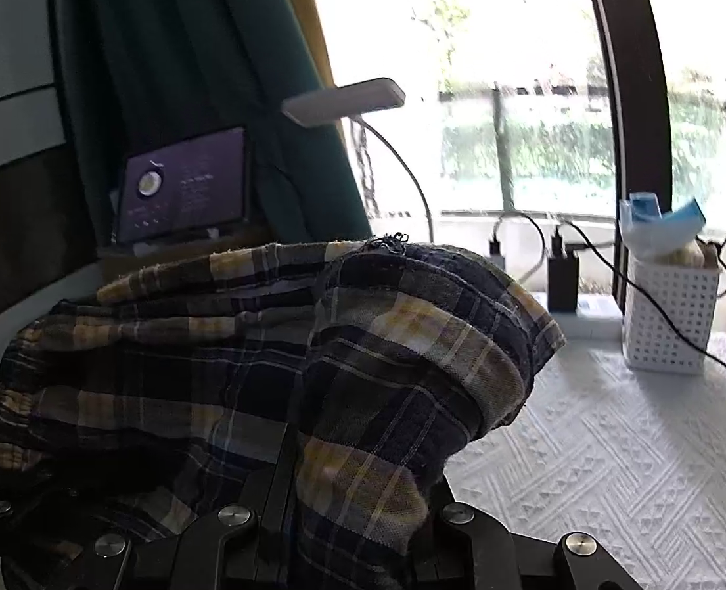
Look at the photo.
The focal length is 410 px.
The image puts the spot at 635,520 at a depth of 19.6cm.
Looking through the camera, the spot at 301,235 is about 59.6cm away.
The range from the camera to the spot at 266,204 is 58.5cm.
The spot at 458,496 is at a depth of 25.6cm.
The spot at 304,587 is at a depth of 7.6cm.
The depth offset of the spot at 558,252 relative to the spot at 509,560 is 35.9cm.
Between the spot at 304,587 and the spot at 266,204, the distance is 56.4cm.
